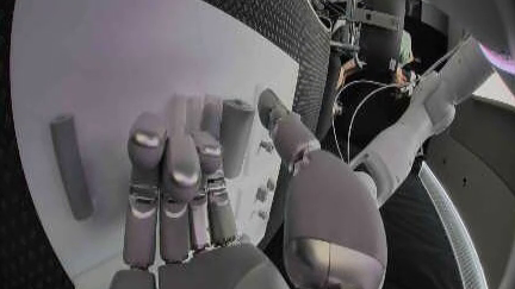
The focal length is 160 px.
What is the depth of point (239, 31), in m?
0.147
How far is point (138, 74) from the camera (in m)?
0.088
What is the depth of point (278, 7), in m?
0.195
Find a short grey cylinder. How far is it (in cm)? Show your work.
Pixel: (237, 115)
Opposite edges: (220, 137), (248, 140)
Size in the image = √((248 - 220)² + (140 - 137)²) = 28 px
Real size ≈ 2.6 cm
Depth = focal length × real size / size in the image = 160 × 2.6 / 28 = 14.9 cm
